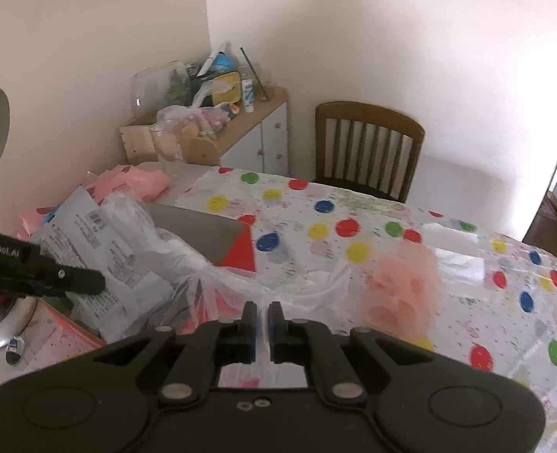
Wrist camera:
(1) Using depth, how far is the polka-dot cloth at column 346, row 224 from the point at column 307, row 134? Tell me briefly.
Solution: About 815 mm, straight-line.
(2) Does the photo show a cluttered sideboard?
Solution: yep
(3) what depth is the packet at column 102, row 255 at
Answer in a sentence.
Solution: It's roughly 201 mm from the lens.
